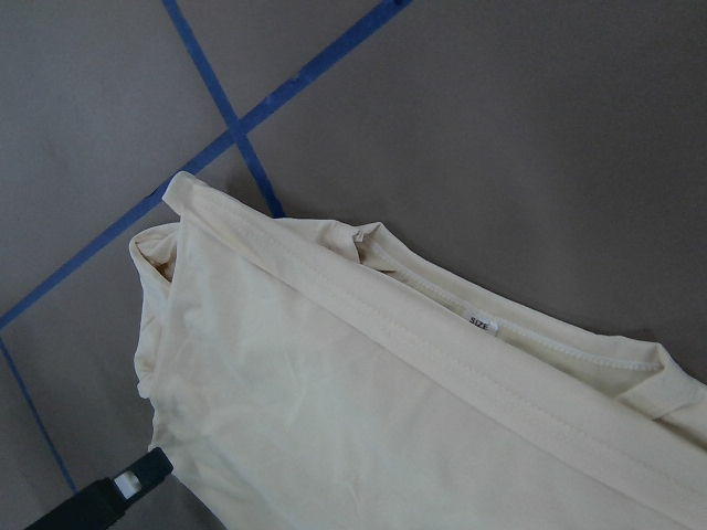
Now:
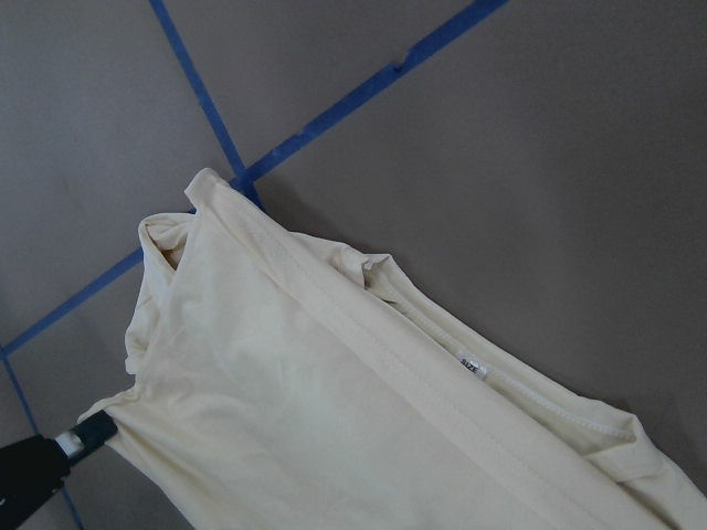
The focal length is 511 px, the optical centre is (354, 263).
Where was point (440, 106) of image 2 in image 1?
[444, 39]
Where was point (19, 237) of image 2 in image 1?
[7, 206]
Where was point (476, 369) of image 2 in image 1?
[487, 325]
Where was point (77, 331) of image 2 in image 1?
[70, 301]
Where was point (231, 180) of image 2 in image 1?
[223, 133]
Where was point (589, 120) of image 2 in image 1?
[607, 47]
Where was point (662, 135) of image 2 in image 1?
[687, 59]
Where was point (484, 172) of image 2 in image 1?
[493, 110]
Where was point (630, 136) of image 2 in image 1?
[652, 62]
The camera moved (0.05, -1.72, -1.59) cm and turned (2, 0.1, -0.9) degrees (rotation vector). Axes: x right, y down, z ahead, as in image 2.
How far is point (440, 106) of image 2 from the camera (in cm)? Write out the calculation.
In image 1: (444, 39)
Lens distortion: small
Corrected for the turn = (444, 39) rotated by (-2, -0.1, 0.9) degrees = (445, 61)
Disparity in y = 61 - 106 = -45 px
Pixels from centre = 61 - 263 = -202 px
Depth = (focal length · move down - pixels from centre · move ahead) / disparity = (511 · (-1.72) - (-202) · (-1.59)) / (-45) = (-878.92 - 321.18) / (-45) = -1200.1 / (-45) = 26.7 cm
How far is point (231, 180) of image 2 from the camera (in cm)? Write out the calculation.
In image 1: (223, 133)
Lens distortion: small
Corrected for the turn = (223, 133) rotated by (-2, -0.1, 0.9) degrees = (225, 150)
Disparity in y = 150 - 180 = -30 px
Pixels from centre = 150 - 263 = -113 px
Depth = (focal length · move down - pixels from centre · move ahead) / disparity = (511 · (-1.72) - (-113) · (-1.59)) / (-30) = (-878.92 - 179.67) / (-30) = -1058.59 / (-30) = 35.3 cm
